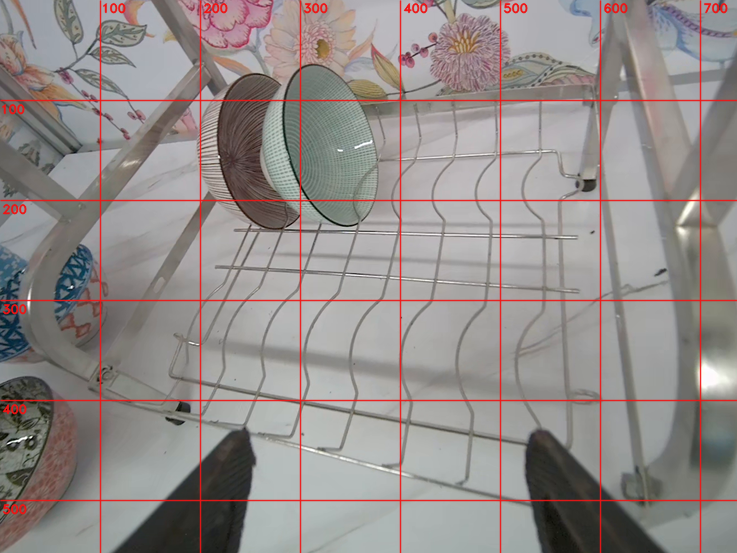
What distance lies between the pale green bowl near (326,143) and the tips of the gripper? The gap is 264 millimeters.
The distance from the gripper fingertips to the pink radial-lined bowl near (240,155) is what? The fingertips are 230 millimeters from the pink radial-lined bowl near (240,155).
